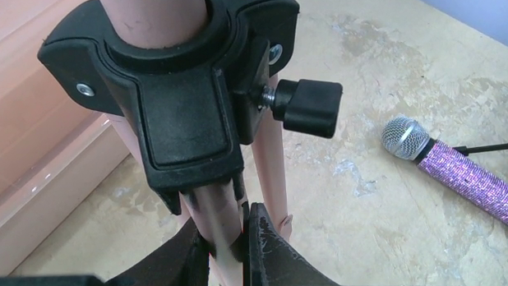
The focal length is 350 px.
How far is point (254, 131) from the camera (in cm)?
10.4
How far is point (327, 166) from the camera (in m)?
0.45
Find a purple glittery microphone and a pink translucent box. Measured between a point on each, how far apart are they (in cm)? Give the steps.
Purple glittery microphone: at (450, 168), depth ≈ 40.8 cm
Pink translucent box: at (7, 153), depth ≈ 30.4 cm
Difference across the image ≈ 44.4 cm
Depth difference = 40.8 − 30.4 = 10.4 cm
Straight-line distance = √(difference across the image² + depth difference²) = √(44.4² + 10.4²) = 45.6 cm
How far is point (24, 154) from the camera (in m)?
0.32
